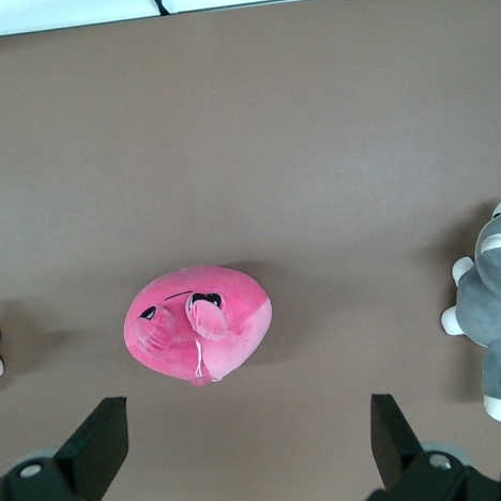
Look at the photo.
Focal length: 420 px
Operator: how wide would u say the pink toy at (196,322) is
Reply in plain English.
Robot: For the pink toy at (196,322), the width is 6.1 inches.
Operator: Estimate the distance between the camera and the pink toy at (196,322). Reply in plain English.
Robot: In camera coordinates, the pink toy at (196,322) has a depth of 16.8 inches.
